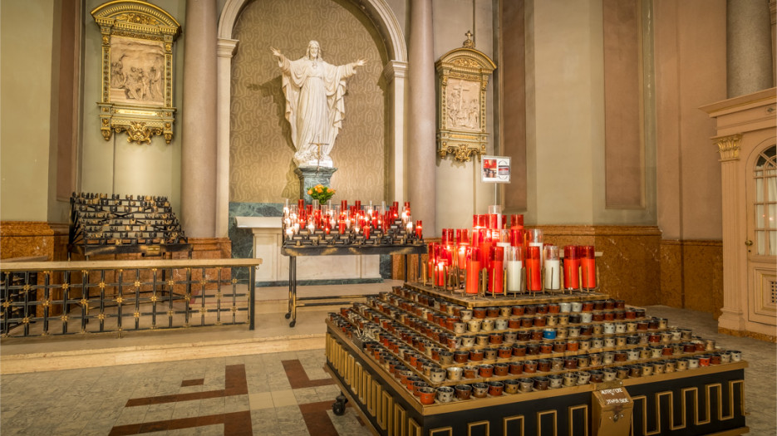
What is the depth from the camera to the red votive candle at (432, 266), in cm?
296.1
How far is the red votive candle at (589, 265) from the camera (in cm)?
263.3
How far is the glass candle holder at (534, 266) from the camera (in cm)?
253.9
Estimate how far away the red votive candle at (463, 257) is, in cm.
254.9
